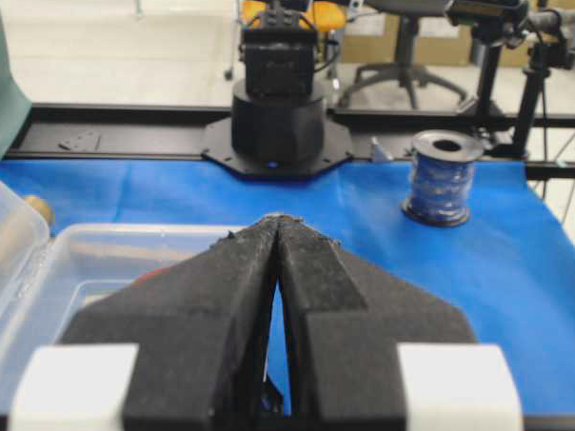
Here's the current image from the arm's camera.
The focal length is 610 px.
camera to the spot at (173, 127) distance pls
91.9 centimeters
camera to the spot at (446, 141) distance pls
69.2 centimeters
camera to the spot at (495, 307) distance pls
56.5 centimeters
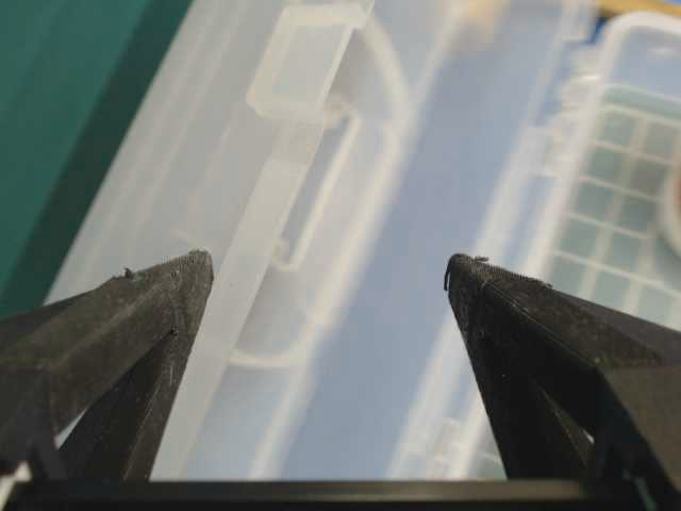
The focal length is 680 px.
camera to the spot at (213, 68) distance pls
32.1 centimeters
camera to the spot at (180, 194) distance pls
32.2 centimeters
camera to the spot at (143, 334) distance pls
11.8 centimeters
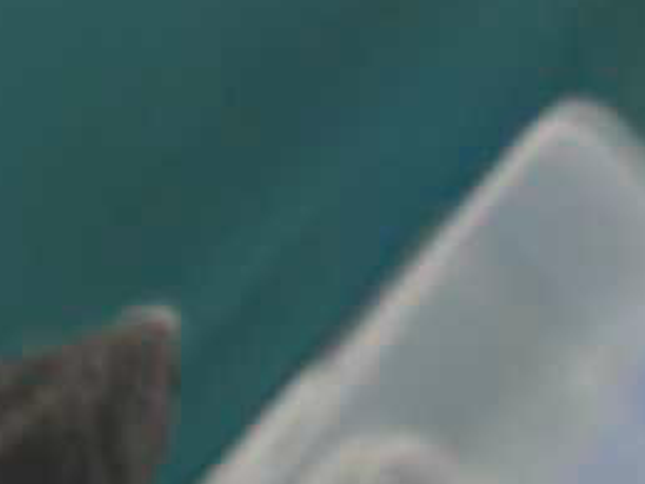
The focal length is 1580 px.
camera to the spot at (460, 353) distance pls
48.3 centimeters
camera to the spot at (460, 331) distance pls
48.0 centimeters
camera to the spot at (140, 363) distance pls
15.4 centimeters
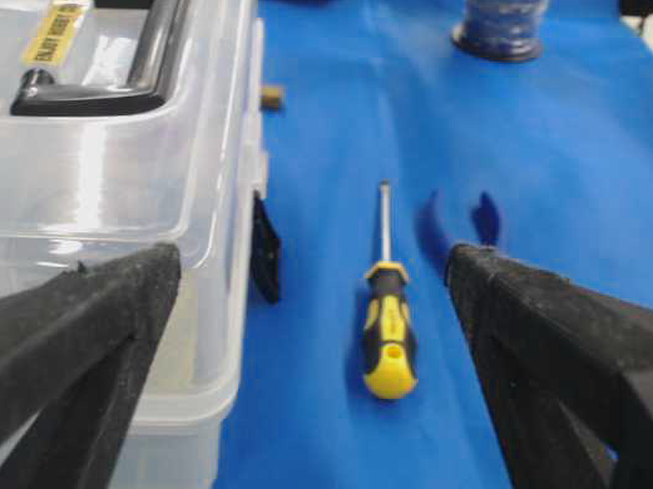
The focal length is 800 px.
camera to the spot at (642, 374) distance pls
9.3 centimeters
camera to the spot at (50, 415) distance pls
13.1 centimeters
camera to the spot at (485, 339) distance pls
14.4 centimeters
